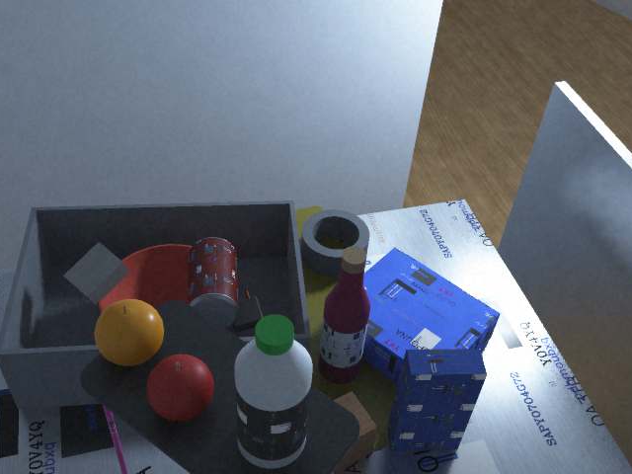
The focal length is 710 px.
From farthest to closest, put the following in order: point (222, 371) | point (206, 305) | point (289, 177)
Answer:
point (289, 177) → point (206, 305) → point (222, 371)

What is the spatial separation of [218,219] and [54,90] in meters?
0.382

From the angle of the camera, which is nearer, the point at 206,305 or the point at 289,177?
the point at 206,305

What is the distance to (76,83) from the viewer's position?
120.9cm

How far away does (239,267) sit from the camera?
1141mm

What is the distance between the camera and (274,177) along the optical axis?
4.835 feet

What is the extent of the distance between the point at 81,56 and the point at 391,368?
2.328ft

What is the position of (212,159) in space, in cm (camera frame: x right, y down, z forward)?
(-20.1, -15.1, 139.9)

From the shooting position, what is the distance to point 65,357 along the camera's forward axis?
880 millimetres

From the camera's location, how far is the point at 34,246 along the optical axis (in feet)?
3.355

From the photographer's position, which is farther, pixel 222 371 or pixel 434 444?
pixel 434 444

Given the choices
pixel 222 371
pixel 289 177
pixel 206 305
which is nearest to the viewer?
pixel 222 371

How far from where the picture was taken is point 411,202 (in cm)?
242.5

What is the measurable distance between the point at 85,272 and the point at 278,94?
0.541 meters

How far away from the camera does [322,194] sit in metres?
1.545

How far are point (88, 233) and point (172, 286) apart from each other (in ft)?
0.488

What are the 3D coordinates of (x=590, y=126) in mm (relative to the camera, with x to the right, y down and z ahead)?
(427, -171, 1098)

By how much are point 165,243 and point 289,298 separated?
212mm

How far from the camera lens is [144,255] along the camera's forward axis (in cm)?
105.6

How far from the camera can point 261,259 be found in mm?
1156

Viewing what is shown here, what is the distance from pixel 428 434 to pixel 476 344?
16.8 centimetres

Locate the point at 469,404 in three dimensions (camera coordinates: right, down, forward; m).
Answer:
(0.186, 0.203, 0.857)
